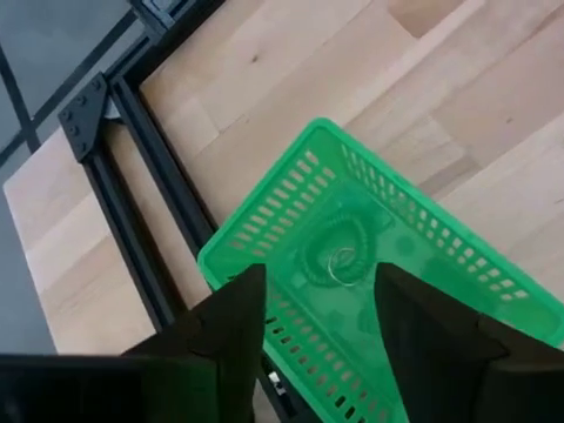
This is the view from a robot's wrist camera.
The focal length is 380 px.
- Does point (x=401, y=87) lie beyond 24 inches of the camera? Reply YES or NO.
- NO.
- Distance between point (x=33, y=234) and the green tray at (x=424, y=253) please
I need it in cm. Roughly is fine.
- Approx. 35 centimeters.
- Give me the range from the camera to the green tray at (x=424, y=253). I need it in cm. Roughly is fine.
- Approx. 23 centimeters.
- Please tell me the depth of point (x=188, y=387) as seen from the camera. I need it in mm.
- Approx. 55 millimeters.
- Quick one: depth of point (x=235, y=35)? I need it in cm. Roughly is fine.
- Approx. 31 centimeters.
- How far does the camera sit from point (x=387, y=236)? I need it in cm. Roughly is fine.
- Approx. 24 centimeters.
